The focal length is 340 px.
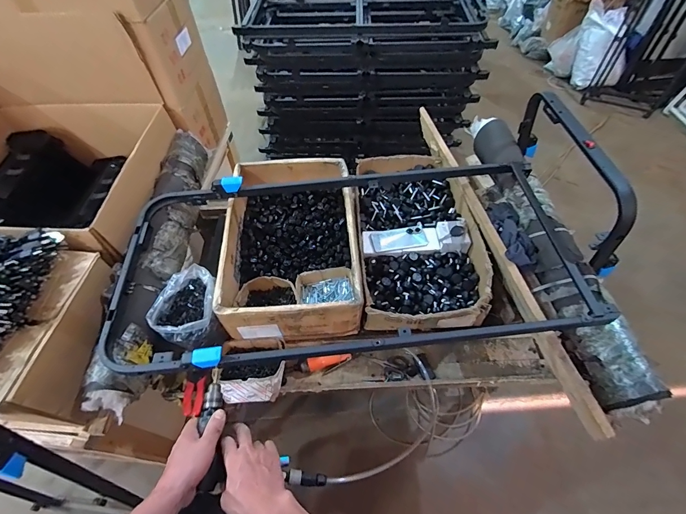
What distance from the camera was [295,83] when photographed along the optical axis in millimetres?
1632

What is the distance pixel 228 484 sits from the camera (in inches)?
20.66

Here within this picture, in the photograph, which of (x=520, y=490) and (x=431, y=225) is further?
(x=520, y=490)

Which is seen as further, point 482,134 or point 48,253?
point 482,134

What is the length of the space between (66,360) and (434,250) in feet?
3.086

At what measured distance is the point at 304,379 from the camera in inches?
35.98

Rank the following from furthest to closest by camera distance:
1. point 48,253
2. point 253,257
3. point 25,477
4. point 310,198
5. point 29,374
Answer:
1. point 25,477
2. point 310,198
3. point 253,257
4. point 48,253
5. point 29,374

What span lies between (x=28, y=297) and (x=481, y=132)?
54.24 inches

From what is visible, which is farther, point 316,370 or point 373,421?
point 373,421

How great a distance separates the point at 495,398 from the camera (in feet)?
5.172

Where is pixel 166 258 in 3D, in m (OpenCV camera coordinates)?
(-0.462, 0.004, 0.889)

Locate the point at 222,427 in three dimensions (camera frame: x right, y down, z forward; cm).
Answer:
(-21.1, 29.8, 59.5)

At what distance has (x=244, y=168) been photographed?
3.559 ft

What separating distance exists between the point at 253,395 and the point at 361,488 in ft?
2.594

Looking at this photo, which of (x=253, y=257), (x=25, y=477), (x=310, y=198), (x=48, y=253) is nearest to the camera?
(x=48, y=253)

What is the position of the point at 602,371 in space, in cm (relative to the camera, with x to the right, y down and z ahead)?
(56.2, 24.8, 73.8)

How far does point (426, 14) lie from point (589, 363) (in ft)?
5.955

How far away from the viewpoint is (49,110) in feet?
3.826

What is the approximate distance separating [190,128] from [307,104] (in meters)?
0.719

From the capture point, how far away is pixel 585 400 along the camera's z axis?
0.672 meters

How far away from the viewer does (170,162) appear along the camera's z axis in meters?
1.079

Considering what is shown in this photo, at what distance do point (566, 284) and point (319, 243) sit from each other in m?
0.660

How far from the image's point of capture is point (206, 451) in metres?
0.550
